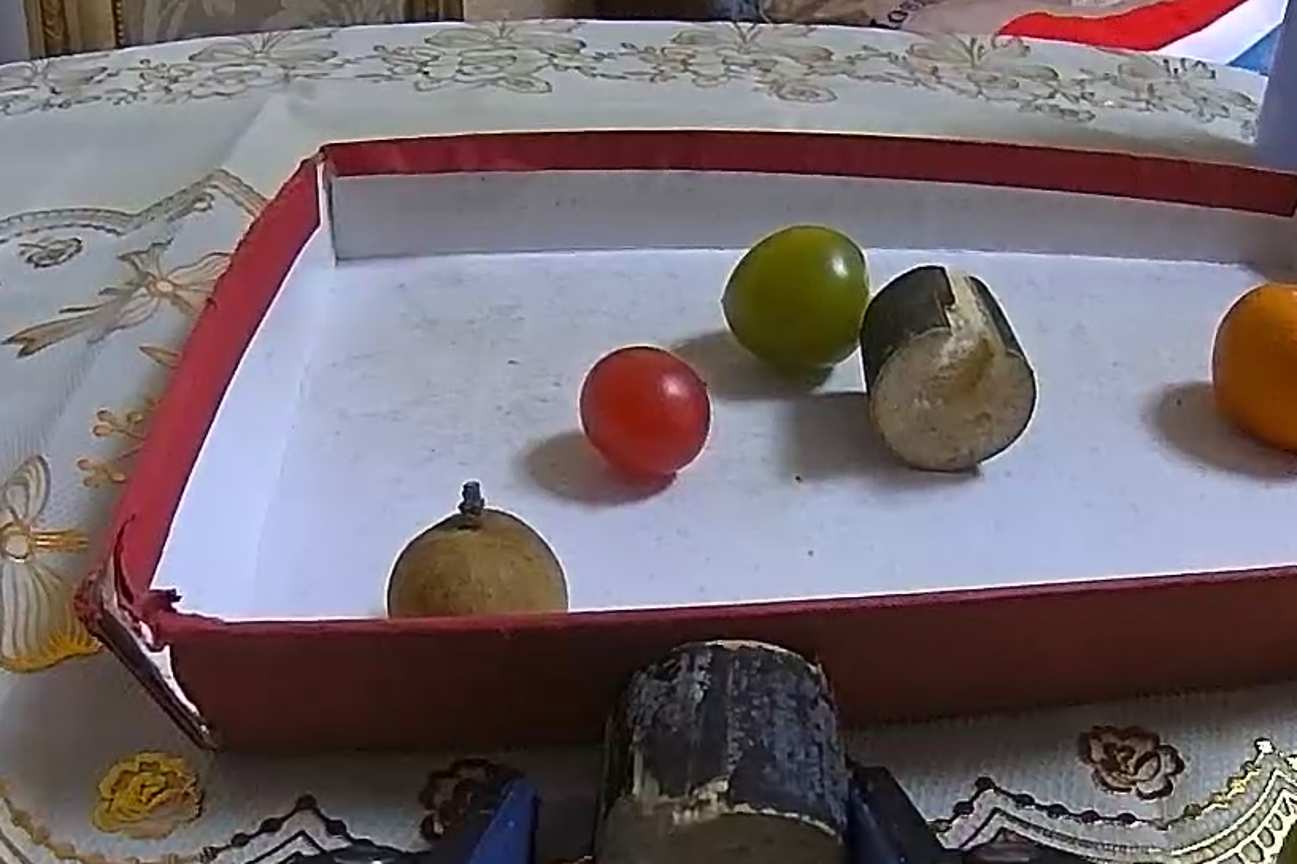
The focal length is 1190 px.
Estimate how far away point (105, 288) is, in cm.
31.6
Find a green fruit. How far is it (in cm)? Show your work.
Pixel: (799, 286)
Endpoints: (777, 369), (814, 226)
Size in pixels = √((814 − 777)² + (369 − 226)²) = 148 px
True size ≈ 3.5 cm
Distance = focal length × true size / size in pixels = 1190 × 3.5 / 148 = 28.1 cm
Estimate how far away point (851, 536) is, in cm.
23.4
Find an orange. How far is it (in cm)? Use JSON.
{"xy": [1294, 358], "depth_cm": 25.2}
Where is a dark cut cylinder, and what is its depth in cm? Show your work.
Pixel: (719, 852)
Endpoints: (602, 796), (845, 801)
Size in pixels = √((845 − 602)² + (801 − 796)²) = 243 px
True size ≈ 2.9 cm
Distance = focal length × true size / size in pixels = 1190 × 2.9 / 243 = 14.2 cm
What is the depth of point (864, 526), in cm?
23.7
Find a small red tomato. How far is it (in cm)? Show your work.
Pixel: (640, 401)
Endpoints: (597, 362), (693, 458)
Size in pixels = √((693 − 597)² + (458 − 362)²) = 136 px
True size ≈ 2.7 cm
Distance = focal length × true size / size in pixels = 1190 × 2.7 / 136 = 23.6 cm
